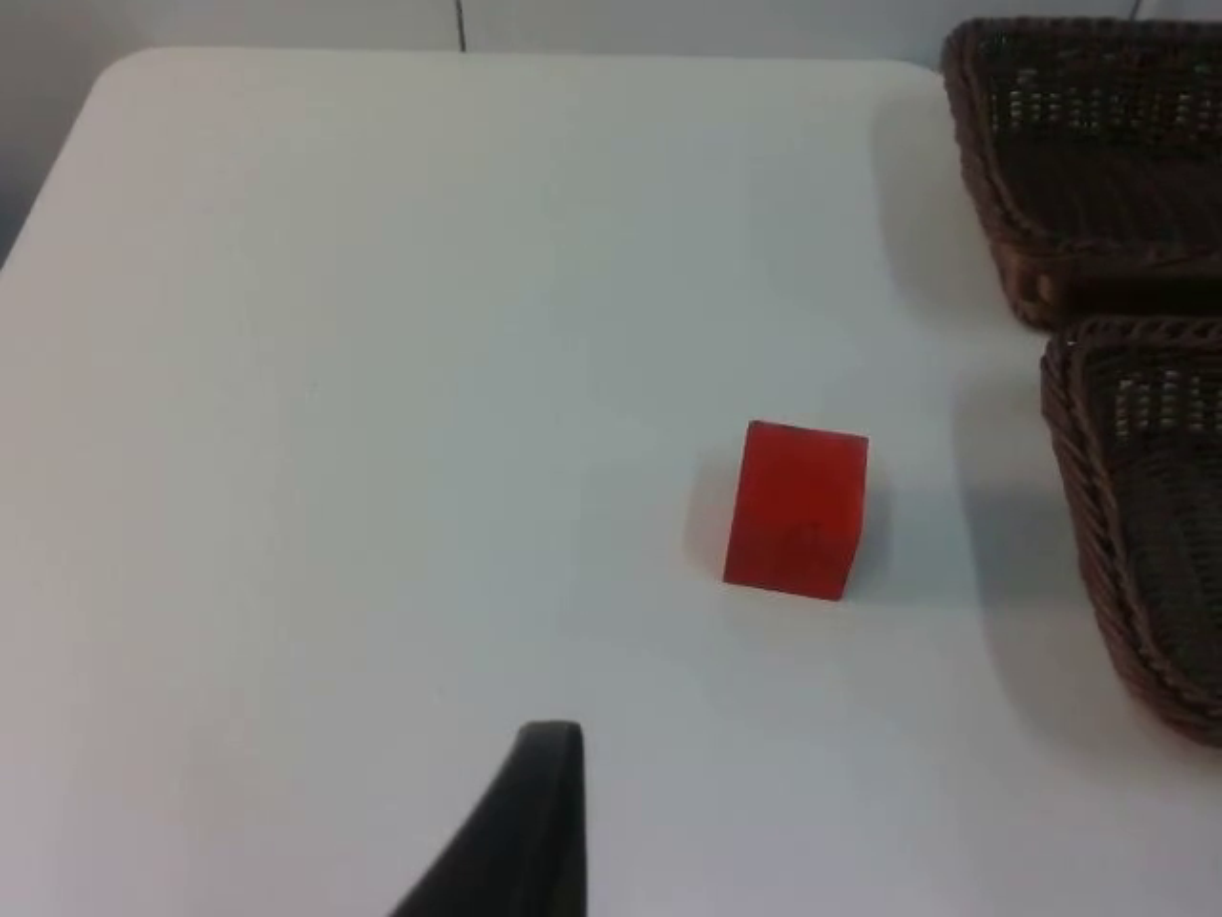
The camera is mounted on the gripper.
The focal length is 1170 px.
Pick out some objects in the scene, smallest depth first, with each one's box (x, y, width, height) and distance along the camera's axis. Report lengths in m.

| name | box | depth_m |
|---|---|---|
| red cube | [724, 420, 145, 180] | 0.442 |
| dark brown wicker basket | [1043, 317, 179, 428] | 0.503 |
| dark brown wicker basket | [943, 19, 279, 308] | 0.634 |

